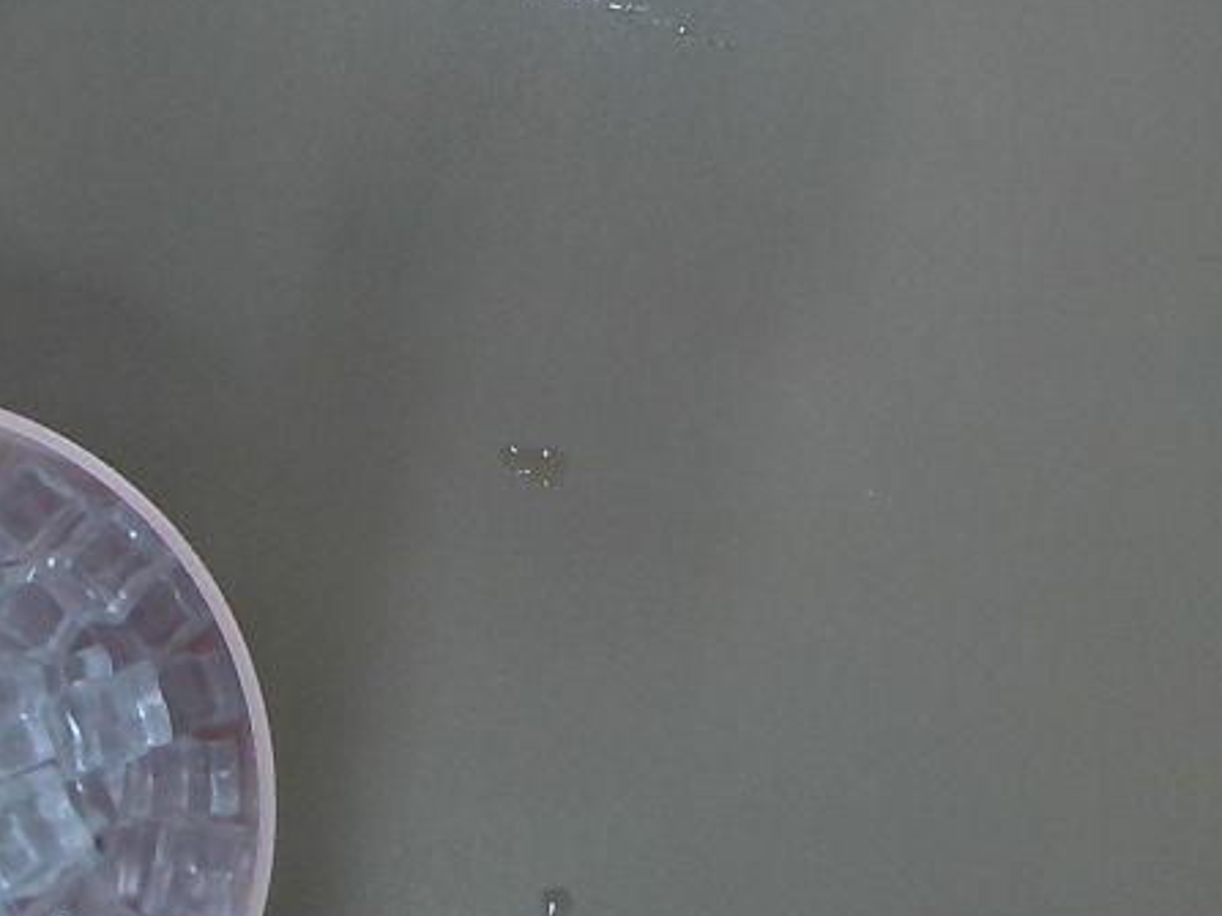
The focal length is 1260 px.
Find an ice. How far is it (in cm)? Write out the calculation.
Location: (189, 775)
Endpoints: (178, 739), (181, 813)
Size in the image = √((181 − 178)² + (813 − 739)²) = 74 px
Real size ≈ 1.9 cm
Distance from the camera = focal length × real size ÷ size in the image = 1260 × 1.9 ÷ 74 = 32.4 cm
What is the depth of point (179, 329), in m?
0.399
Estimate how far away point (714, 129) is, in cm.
42.1
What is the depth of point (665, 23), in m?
0.424
